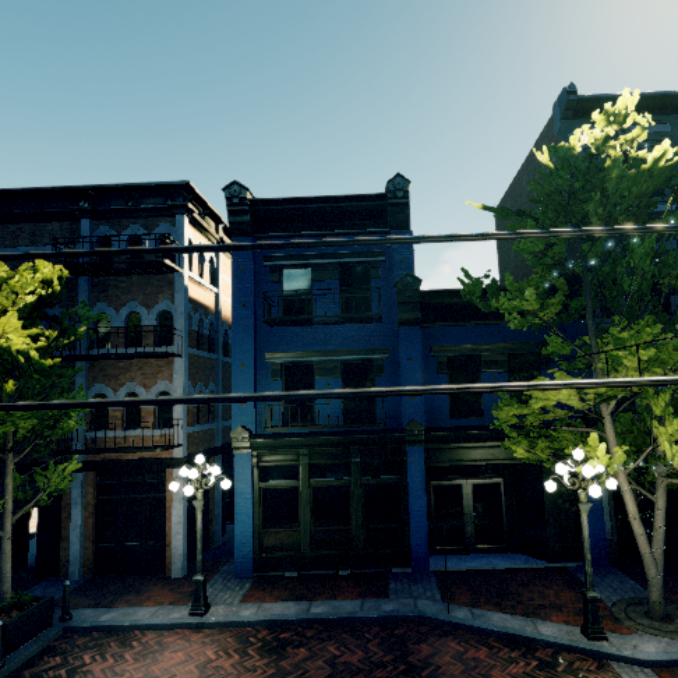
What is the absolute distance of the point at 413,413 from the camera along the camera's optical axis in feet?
42.4

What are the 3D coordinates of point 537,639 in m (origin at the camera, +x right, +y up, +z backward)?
(4.00, -6.03, -8.50)

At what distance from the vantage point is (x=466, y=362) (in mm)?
13304

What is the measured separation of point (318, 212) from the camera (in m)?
13.9

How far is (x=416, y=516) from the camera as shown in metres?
12.4

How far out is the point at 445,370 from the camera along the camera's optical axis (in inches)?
518

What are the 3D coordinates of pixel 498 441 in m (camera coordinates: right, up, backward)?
(4.67, -2.99, -12.55)

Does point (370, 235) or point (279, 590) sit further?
point (370, 235)

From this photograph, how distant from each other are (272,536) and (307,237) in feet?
29.7

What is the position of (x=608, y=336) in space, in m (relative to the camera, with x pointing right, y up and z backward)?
(6.09, 0.04, -9.55)

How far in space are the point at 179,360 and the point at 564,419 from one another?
1123cm

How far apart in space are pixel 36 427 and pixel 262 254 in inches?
291

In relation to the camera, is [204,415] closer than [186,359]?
No

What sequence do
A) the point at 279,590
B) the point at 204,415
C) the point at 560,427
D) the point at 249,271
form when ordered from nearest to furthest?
1. the point at 560,427
2. the point at 279,590
3. the point at 249,271
4. the point at 204,415

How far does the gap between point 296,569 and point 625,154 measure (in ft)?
44.3

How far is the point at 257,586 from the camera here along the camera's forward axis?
12.2m

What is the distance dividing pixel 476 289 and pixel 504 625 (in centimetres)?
764

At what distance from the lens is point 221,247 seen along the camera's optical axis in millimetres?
1674

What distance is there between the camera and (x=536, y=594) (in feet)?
34.2

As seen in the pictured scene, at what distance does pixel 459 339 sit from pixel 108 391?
10.9 m

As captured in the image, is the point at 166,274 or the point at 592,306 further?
the point at 166,274

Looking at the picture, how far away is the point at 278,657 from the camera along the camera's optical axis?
8.90m

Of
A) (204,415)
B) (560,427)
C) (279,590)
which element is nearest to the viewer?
(560,427)
